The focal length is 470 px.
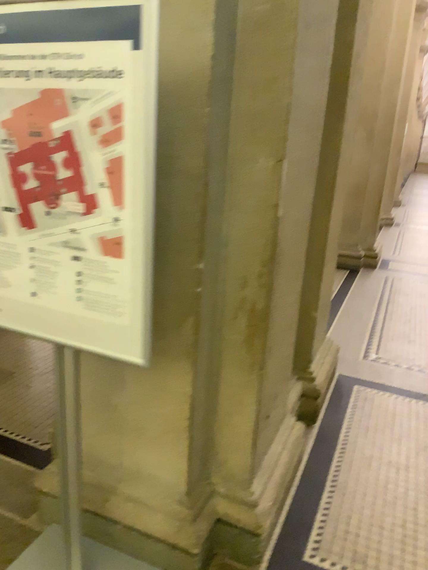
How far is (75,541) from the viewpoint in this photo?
1.57m

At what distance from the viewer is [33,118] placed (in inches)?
46.1

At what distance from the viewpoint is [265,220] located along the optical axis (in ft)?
4.99

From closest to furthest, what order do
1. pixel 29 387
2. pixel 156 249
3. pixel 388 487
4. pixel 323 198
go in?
pixel 156 249 → pixel 388 487 → pixel 323 198 → pixel 29 387

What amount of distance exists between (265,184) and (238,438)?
3.06 feet

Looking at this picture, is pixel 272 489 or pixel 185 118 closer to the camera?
pixel 185 118

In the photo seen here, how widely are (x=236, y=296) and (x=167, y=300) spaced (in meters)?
0.25

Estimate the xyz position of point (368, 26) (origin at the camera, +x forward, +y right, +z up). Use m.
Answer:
(2.57, 0.84, 1.37)

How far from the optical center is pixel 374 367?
3.46 m

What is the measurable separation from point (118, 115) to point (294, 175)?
731 millimetres

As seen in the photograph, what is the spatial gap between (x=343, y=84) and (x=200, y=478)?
185cm

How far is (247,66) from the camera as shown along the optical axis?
4.65ft

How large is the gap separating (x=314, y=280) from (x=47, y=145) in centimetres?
176

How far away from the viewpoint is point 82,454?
1.82 metres

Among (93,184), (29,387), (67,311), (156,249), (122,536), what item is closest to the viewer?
(93,184)

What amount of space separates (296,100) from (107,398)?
4.00 ft

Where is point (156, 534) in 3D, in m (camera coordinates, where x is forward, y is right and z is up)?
(1.69, -0.20, -0.91)

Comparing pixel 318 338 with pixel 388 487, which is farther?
pixel 318 338

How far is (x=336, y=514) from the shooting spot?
204 centimetres

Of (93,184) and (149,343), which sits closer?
(93,184)

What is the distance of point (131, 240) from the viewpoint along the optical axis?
113 centimetres

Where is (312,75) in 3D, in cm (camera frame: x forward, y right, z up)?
(158, 33, 68)

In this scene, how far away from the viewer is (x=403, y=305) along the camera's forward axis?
480 cm
